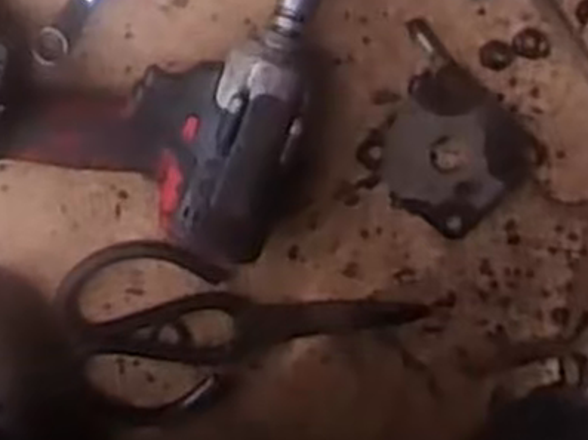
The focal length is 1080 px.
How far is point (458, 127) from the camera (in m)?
0.638
